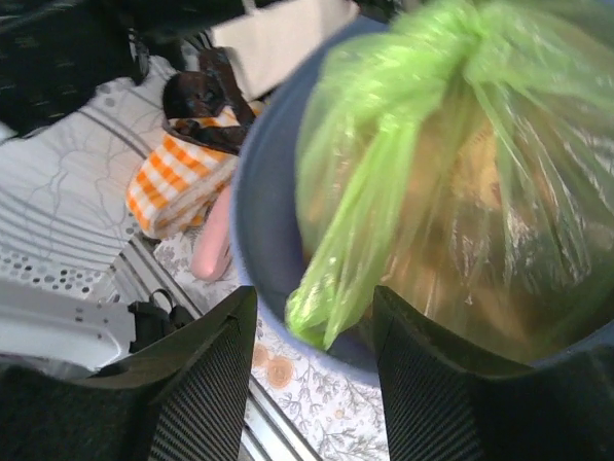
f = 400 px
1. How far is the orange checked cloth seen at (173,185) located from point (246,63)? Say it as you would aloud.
twenty-three centimetres
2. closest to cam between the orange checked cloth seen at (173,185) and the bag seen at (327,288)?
the bag
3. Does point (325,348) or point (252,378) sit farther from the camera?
point (252,378)
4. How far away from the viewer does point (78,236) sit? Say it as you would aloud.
seventy-two centimetres
